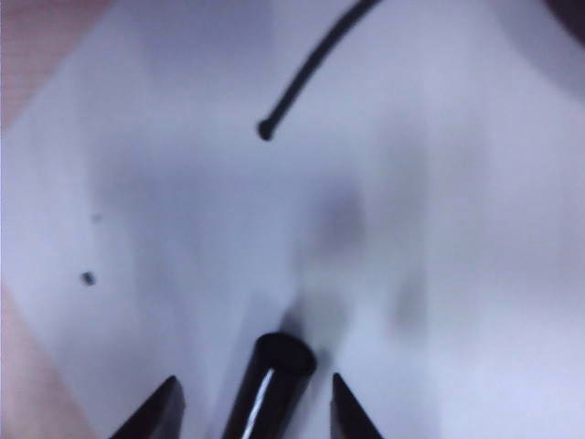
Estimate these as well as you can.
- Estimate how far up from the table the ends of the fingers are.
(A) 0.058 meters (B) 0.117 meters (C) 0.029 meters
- (C) 0.029 meters
